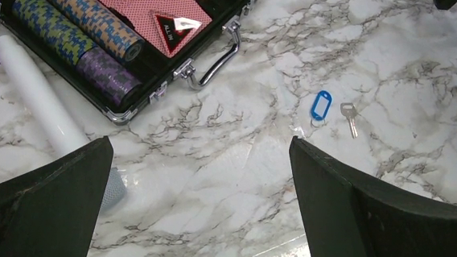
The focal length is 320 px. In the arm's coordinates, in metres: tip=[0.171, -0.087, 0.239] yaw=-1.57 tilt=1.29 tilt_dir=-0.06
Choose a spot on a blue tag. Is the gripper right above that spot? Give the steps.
Blue tag: at (321, 105)
Going straight down, the gripper lands at: (169, 202)
Offset right in the image ≈ 0.203 m
Offset up in the image ≈ 0.135 m
Image right, in the arm's axes = (cos(yaw), sin(yaw)) = (cos(-1.57), sin(-1.57)) = (0.001, -1.000)
Image up, in the arm's axes = (-sin(yaw), cos(yaw)) = (1.000, 0.001)
Move = offset right × image right + offset up × image up = 0.203 × (0.001, -1.000) + 0.135 × (1.000, 0.001) = (0.135, -0.203) m
Goal = tip + move = (0.171, -0.087) + (0.135, -0.203) = (0.306, -0.290) m
Distance to move = √(0.135² + (-0.203)²) = 0.244 m
Lined up (within 0.02 m)? 0.244 ≥ 0.02, so no
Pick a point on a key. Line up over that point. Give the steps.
Key: at (348, 110)
Going straight down, the gripper lands at: (169, 202)
Offset right in the image ≈ 0.247 m
Offset up in the image ≈ 0.131 m
Image right, in the arm's axes = (cos(yaw), sin(yaw)) = (cos(-1.57), sin(-1.57)) = (0.001, -1.000)
Image up, in the arm's axes = (-sin(yaw), cos(yaw)) = (1.000, 0.001)
Move = offset right × image right + offset up × image up = 0.247 × (0.001, -1.000) + 0.131 × (1.000, 0.001) = (0.131, -0.247) m
Goal = tip + move = (0.171, -0.087) + (0.131, -0.247) = (0.302, -0.334) m
Distance to move = √(0.131² + (-0.247)²) = 0.280 m
Lined up already (within 0.02 m)? 0.280 ≥ 0.02, so no
